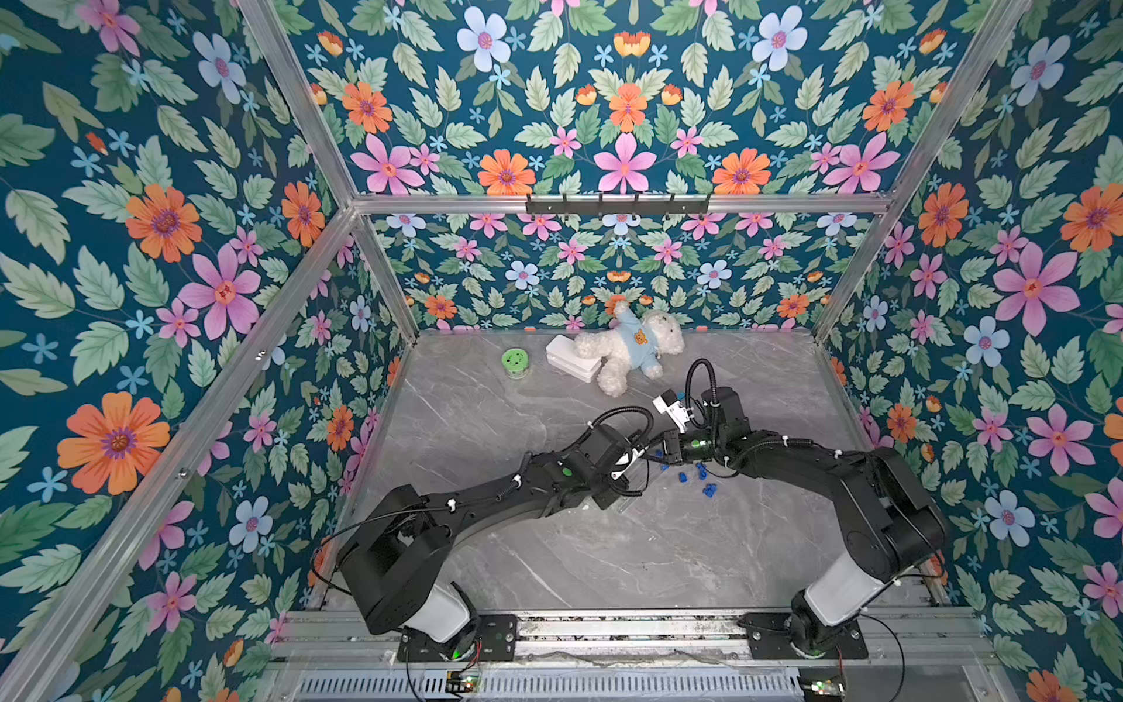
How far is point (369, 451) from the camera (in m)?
1.047
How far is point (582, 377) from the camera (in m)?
1.105
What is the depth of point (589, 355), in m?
1.058
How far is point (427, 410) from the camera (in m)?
1.068
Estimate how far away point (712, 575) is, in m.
0.826
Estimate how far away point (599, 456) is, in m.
0.652
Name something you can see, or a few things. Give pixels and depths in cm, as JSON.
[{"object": "aluminium base rail", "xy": [305, 636], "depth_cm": 76.9}, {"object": "green lidded small jar", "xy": [515, 360], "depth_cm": 109.8}, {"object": "white box", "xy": [562, 354], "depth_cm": 111.7}, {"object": "white teddy bear blue hoodie", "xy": [632, 342], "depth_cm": 109.3}]
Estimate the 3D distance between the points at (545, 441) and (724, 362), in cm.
53.4
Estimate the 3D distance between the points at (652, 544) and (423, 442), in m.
0.572
